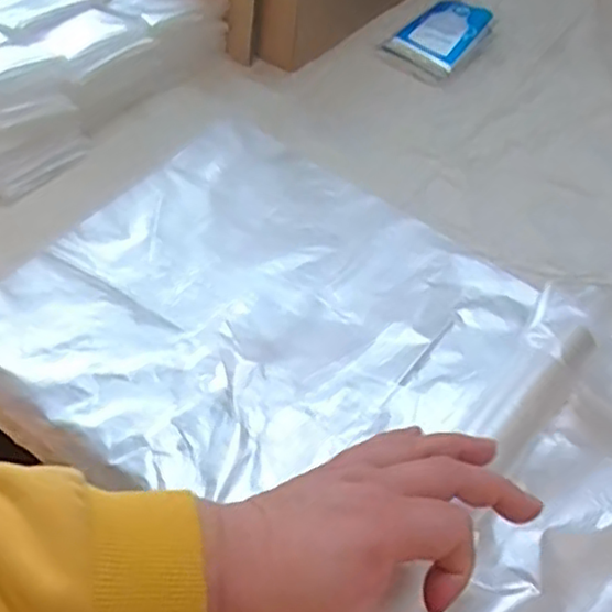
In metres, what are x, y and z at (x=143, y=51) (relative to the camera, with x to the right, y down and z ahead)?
(-0.128, -0.200, 0.582)

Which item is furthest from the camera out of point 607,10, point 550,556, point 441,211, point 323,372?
point 607,10

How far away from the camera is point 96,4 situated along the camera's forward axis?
1.990 feet

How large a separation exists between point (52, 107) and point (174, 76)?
0.120 metres

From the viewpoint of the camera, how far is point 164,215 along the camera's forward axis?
0.547 m

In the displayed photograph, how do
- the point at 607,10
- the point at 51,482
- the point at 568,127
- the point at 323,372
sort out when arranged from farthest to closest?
1. the point at 607,10
2. the point at 568,127
3. the point at 323,372
4. the point at 51,482

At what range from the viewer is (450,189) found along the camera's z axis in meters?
0.586

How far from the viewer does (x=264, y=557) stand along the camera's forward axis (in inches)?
12.38

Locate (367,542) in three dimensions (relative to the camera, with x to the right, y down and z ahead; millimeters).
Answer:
(26, 100, 312)

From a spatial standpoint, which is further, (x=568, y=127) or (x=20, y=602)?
(x=568, y=127)

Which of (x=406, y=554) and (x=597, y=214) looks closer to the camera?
(x=406, y=554)

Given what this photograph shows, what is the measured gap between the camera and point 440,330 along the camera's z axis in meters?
0.498

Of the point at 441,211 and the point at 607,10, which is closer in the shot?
the point at 441,211

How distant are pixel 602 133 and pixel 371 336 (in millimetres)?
315

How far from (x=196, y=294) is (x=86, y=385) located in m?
0.098

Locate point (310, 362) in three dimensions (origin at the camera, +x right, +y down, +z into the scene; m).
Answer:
(0.003, 0.036, 0.468)

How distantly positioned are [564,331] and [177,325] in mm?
250

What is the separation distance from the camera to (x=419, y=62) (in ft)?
2.184

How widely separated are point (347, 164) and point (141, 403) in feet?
0.848

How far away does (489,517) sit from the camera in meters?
0.412

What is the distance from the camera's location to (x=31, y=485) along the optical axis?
312 millimetres

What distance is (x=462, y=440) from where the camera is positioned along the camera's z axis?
1.251 feet

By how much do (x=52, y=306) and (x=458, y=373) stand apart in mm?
270
